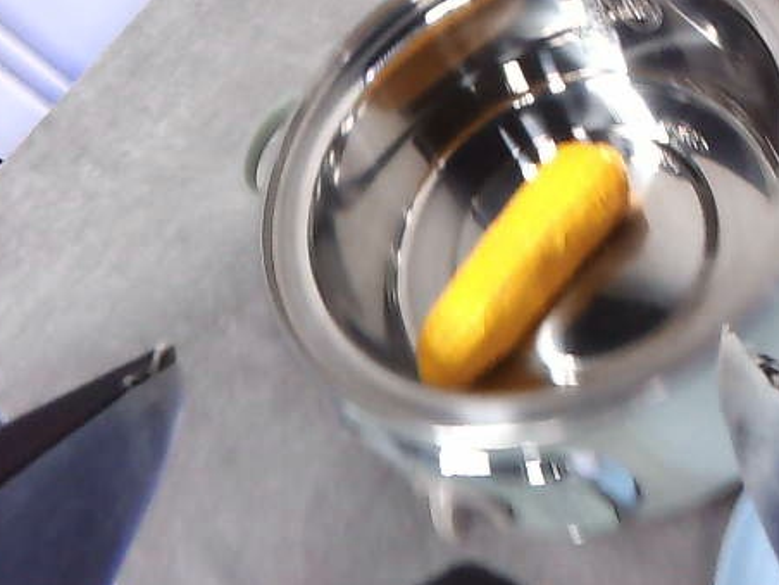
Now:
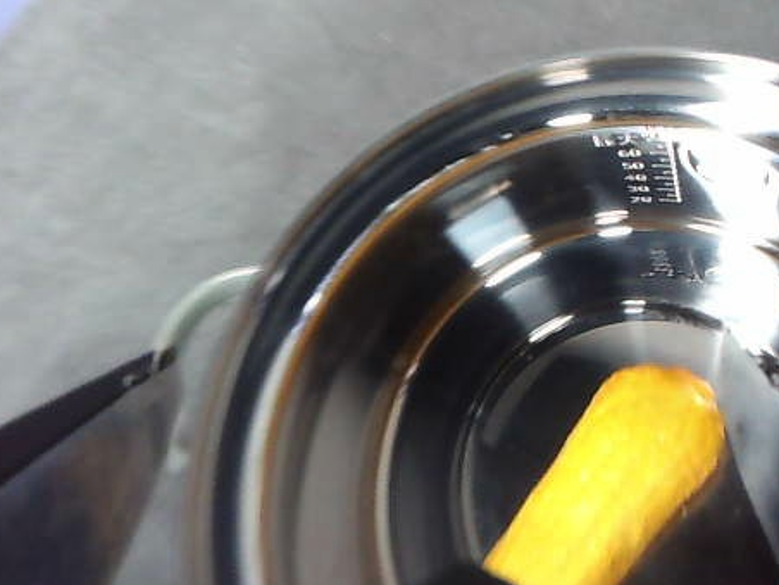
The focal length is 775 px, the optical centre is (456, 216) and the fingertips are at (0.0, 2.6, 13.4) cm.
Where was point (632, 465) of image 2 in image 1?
[556, 193]
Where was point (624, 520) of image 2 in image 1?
[549, 227]
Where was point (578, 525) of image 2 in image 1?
[520, 233]
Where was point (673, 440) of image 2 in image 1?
[585, 178]
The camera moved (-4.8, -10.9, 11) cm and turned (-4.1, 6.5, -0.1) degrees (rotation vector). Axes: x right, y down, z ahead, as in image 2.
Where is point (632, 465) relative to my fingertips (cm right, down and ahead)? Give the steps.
Match in image 1: (556, 193)
Lens distortion: small
With the camera's turn undone = (556, 193) rotated by (4.1, -6.5, 0.1) degrees = (468, 138)
Parallax in y = 138 − 465 = -327 px
Pixels from centre = 138 − 216 = -78 px
Depth = (focal length × move down − pixels from centre × move ahead) / parallax = (775 × (-10.9) − (-78) × 11) / (-327) = (-8447.5 − (-858)) / (-327) = -7589.5 / (-327) = 23.2 cm
Right of the camera = (x − centre x) × depth / focal length = (632 − 456) × 23.2 / 775 = 5.3 cm
Down from the camera = (y − centre y) × depth / focal length = (465 − 216) × 23.2 / 775 = 7.5 cm
From the fingertips = (right, down, depth) − fingertips = (5.3, 7.5, 23.2) − (0.0, 2.6, 13.4) = (5.3, 4.9, 9.8) cm
If I closed now, would that point be between the fingertips? no
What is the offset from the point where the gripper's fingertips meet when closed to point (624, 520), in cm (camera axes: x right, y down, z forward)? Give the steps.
Match in image 1: (549, 227)
Lens distortion: small
With the camera's turn undone = (549, 227) rotated by (4.1, -6.5, 0.1) degrees = (461, 172)
Parallax in y = 172 − 520 = -348 px
Pixels from centre = 172 − 216 = -44 px
Depth = (focal length × move down − pixels from centre × move ahead) / parallax = (775 × (-10.9) − (-44) × 11) / (-348) = (-8447.5 − (-484)) / (-348) = -7963.5 / (-348) = 22.9 cm
Right of the camera = (x − centre x) × depth / focal length = (624 − 456) × 22.9 / 775 = 5.0 cm
Down from the camera = (y − centre y) × depth / focal length = (520 − 216) × 22.9 / 775 = 9.0 cm
From the fingertips = (right, down, depth) − fingertips = (5.0, 9.0, 22.9) − (0.0, 2.6, 13.4) = (5.0, 6.4, 9.5) cm
If I closed now, would that point be between the fingertips? no
